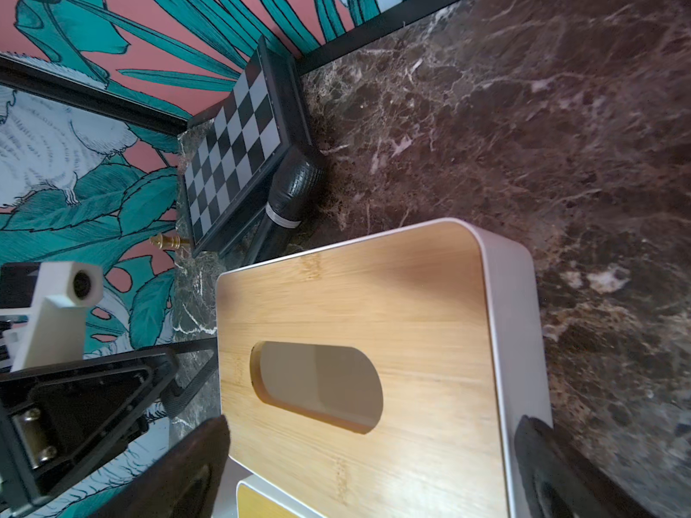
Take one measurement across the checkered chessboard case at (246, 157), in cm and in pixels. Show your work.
Physical size: about 25.8 cm
Edge pixels: (193, 249), (296, 73)
Size in pixels = sqrt((296 - 193)^2 + (249 - 73)^2) = 204 px
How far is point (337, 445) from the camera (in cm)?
14.8
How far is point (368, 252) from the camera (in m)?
0.134
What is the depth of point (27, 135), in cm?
44.4
